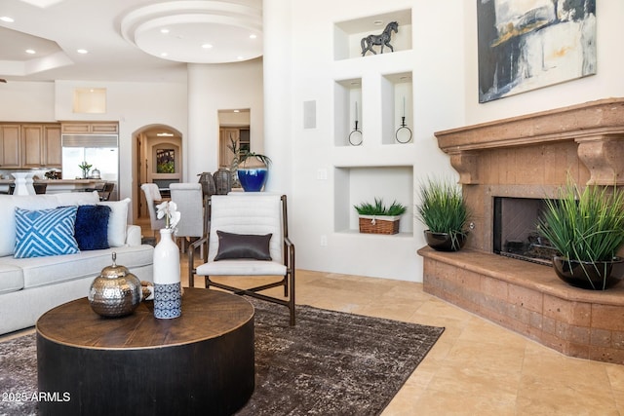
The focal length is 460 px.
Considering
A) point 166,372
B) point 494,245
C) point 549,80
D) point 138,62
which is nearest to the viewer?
point 166,372

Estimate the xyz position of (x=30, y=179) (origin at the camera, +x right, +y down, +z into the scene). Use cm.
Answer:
(-301, -30, 494)

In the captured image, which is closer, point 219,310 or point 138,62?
point 219,310

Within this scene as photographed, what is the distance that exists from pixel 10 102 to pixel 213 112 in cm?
483

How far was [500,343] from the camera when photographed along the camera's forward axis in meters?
2.85

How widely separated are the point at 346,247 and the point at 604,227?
276 cm

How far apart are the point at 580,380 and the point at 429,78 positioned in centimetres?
301

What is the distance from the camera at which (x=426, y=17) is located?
443cm

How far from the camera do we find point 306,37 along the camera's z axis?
512 centimetres

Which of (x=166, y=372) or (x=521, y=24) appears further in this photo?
(x=521, y=24)

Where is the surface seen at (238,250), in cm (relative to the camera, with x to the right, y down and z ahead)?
(-55, 32, 347)

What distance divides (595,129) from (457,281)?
5.03ft

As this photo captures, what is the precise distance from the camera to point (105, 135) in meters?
9.67

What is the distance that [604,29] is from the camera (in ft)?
9.11

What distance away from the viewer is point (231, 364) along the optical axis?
6.26ft

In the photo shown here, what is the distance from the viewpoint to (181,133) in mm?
9688

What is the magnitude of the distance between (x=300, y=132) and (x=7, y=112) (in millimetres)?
8012

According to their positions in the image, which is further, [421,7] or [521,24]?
[421,7]

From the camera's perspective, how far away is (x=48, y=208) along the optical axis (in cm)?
357

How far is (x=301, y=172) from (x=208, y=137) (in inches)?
157

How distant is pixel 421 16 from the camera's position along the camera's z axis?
4.45 m

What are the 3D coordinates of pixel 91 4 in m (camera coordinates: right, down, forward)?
(-2.72, -2.51, 5.68)

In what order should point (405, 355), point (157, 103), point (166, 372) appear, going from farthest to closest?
point (157, 103) > point (405, 355) > point (166, 372)
